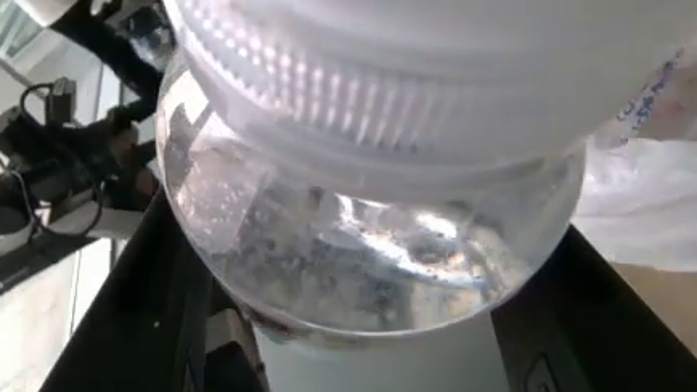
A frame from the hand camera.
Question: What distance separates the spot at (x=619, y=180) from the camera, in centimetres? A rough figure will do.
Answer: 43 cm

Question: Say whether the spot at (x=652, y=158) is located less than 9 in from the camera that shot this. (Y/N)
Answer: N

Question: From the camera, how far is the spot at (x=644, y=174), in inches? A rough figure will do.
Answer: 17 in

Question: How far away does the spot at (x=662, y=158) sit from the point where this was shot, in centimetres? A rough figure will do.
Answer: 41 cm

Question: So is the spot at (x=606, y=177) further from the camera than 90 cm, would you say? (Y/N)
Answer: N

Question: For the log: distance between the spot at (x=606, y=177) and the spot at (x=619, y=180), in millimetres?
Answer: 12 mm

